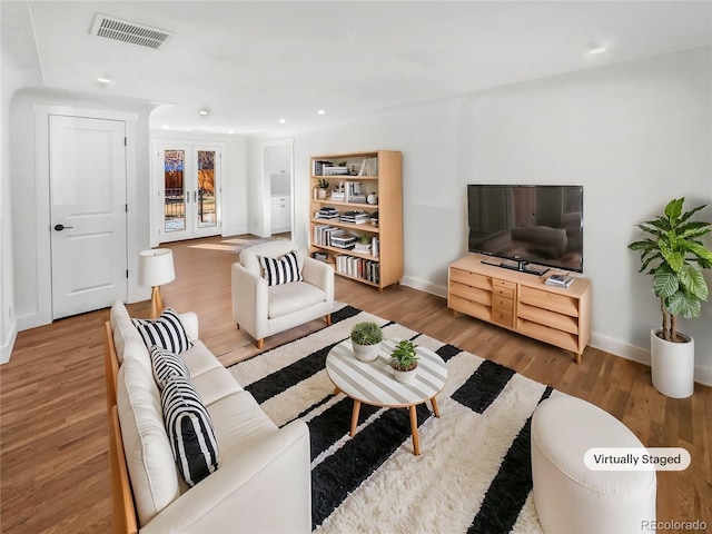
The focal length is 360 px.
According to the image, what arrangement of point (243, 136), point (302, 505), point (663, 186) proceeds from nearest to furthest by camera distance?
1. point (302, 505)
2. point (663, 186)
3. point (243, 136)

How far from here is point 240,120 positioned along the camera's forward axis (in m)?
5.77

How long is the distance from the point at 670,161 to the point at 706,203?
38 centimetres

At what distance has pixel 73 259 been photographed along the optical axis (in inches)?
154

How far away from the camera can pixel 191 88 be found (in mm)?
3633

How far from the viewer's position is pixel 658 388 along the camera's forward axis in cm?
258

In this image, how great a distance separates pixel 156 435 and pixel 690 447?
2.72 m

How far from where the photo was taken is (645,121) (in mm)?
2785

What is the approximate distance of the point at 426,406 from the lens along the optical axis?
7.76 feet

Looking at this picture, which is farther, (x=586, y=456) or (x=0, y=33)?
(x=0, y=33)

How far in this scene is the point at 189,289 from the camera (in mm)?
4816

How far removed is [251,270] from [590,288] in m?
3.01

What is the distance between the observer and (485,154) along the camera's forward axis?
12.6 feet

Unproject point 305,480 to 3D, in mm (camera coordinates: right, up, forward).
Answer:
(-190, -799, 1368)

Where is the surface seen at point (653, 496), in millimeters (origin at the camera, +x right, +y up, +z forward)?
(1112, -858, 1363)

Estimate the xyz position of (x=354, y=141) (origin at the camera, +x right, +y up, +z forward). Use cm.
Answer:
(-2, 181, 528)

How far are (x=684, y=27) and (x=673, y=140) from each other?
79 centimetres

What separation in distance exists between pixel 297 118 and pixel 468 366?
427 cm

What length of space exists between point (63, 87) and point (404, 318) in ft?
13.1

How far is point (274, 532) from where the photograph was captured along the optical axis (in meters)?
1.26

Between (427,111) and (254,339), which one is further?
(427,111)

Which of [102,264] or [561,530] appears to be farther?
[102,264]

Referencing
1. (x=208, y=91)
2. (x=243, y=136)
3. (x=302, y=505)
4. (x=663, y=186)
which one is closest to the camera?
(x=302, y=505)
